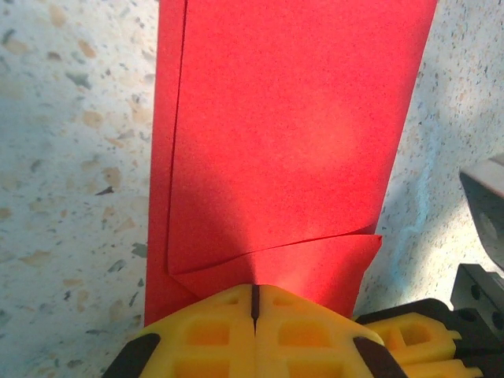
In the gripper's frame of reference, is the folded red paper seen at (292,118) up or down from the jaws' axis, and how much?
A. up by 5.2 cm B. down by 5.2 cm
A.

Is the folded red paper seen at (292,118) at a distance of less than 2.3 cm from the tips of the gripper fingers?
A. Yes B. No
B.

